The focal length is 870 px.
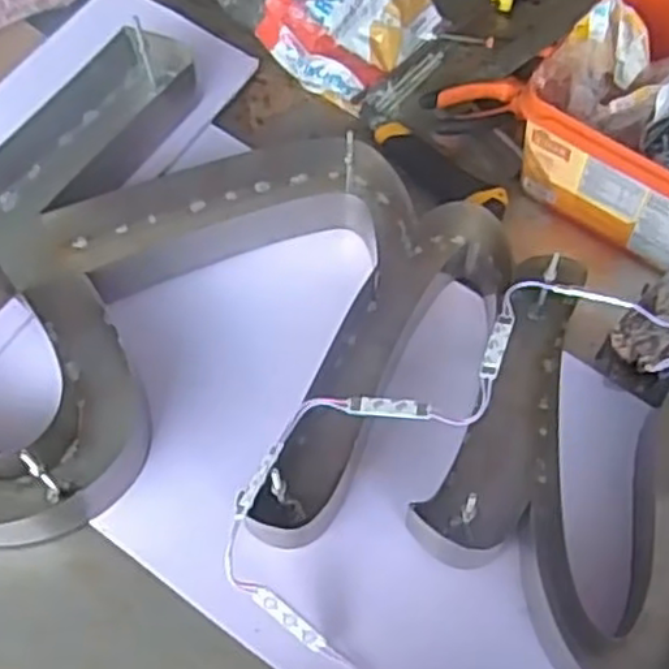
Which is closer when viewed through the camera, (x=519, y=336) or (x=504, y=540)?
(x=504, y=540)

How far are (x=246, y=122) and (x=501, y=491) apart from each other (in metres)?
0.42

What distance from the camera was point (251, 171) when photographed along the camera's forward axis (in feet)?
2.53

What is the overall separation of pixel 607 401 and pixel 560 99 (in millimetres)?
254

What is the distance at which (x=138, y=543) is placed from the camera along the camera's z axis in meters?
0.64

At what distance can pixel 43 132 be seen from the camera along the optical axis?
78.8cm

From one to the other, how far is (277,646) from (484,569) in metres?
0.15

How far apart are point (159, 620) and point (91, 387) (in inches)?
7.48

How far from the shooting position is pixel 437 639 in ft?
1.93

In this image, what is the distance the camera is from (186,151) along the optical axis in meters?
0.81

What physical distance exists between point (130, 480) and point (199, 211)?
0.803 ft

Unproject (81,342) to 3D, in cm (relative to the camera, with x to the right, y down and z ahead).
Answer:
(-20.2, 0.8, 72.2)

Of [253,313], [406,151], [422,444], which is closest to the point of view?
[422,444]

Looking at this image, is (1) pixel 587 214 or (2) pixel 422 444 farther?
(1) pixel 587 214

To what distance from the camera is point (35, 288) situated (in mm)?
747

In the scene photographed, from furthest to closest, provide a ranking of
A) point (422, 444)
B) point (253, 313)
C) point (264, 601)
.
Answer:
1. point (253, 313)
2. point (422, 444)
3. point (264, 601)

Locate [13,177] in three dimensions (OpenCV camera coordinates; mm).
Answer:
(-271, -133, 775)

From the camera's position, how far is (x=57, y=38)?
2.800 feet

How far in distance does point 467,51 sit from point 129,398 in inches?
18.50

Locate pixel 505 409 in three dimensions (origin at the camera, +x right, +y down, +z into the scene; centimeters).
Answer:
(13.4, 5.9, 67.3)

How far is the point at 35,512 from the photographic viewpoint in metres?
0.65

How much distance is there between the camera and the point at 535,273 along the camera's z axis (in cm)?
67.6

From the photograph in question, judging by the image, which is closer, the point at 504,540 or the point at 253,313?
the point at 504,540
